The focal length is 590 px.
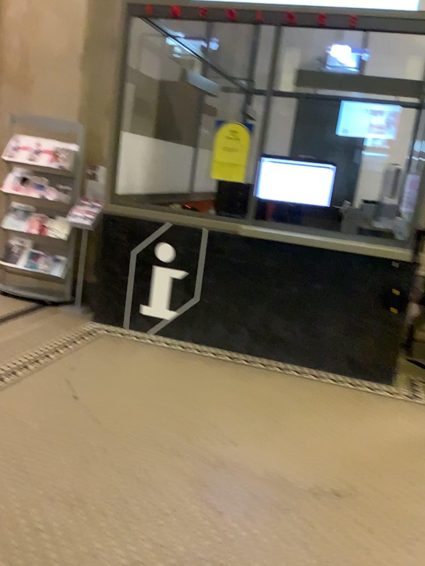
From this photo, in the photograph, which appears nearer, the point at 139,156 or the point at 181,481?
the point at 181,481

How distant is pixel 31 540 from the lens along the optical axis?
2.10 meters

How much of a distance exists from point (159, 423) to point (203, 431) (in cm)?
25

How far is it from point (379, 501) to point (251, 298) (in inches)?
79.7

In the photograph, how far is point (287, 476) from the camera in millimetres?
2798

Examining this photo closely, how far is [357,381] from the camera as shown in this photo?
4267 mm

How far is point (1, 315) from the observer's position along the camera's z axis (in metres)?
4.69

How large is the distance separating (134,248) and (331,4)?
2.36 metres

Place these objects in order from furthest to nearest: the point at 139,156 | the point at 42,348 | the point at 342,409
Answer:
the point at 139,156
the point at 42,348
the point at 342,409

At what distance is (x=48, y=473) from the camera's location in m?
2.53

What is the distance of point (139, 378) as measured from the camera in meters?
3.80

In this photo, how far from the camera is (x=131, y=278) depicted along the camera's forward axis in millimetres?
4739

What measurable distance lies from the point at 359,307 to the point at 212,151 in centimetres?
161

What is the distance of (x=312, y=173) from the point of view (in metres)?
4.46

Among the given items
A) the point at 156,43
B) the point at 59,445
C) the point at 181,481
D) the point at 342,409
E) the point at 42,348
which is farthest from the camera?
the point at 156,43

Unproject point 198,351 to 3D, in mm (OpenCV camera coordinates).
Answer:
(-108, 525, 4517)

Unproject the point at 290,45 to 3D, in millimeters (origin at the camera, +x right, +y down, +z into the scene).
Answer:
(571, -1746, 4355)

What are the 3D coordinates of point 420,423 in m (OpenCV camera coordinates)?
(1.29, 0.87, 3.69)

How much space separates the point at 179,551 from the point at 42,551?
48 cm

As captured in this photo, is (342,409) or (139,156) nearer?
(342,409)

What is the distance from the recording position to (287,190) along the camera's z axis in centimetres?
449

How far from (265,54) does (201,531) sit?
343 cm

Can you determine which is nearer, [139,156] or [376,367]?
[376,367]
